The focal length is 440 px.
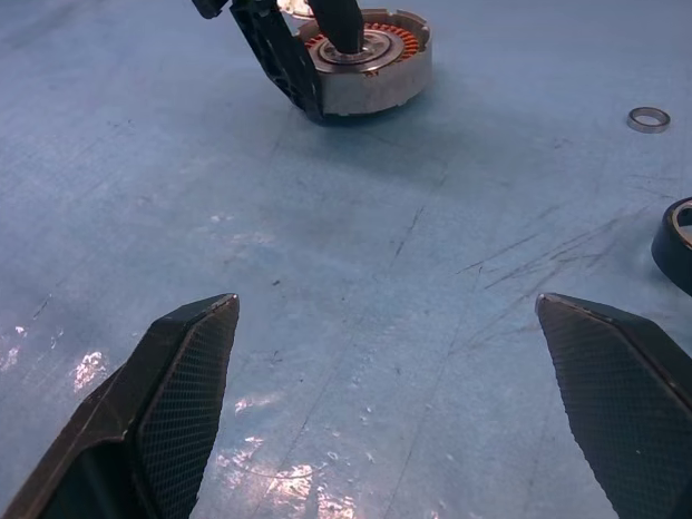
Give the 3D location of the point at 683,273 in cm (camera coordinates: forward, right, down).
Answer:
(18.3, 13.9, 0.6)

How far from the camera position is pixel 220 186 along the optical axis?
0.901 feet

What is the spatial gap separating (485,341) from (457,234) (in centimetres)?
6.4

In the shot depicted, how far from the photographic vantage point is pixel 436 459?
15.7cm

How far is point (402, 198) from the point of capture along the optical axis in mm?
251

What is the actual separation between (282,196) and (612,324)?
8.25 inches

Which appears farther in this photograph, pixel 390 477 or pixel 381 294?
pixel 381 294

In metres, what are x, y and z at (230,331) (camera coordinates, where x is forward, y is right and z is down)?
(0.098, -0.026, 0.016)

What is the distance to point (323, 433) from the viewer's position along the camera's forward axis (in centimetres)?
16.9

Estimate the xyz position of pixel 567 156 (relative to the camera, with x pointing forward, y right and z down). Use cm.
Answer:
(26.0, 13.0, -6.1)

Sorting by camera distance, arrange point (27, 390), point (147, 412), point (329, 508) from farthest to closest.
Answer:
point (27, 390) > point (329, 508) > point (147, 412)

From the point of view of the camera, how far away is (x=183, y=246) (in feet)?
0.80

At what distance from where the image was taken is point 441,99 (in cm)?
31.2

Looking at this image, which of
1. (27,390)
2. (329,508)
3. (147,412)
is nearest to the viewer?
(147,412)

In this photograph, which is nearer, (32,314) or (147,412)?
(147,412)

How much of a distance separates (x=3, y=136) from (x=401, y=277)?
1.125 ft

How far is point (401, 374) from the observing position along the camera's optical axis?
0.18 metres

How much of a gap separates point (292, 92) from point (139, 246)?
0.13 meters

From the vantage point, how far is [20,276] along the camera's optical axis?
24.1cm

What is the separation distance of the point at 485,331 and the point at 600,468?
109mm

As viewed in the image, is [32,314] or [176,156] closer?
[32,314]

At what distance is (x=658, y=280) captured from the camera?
195 mm

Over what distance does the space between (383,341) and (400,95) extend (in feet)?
0.55
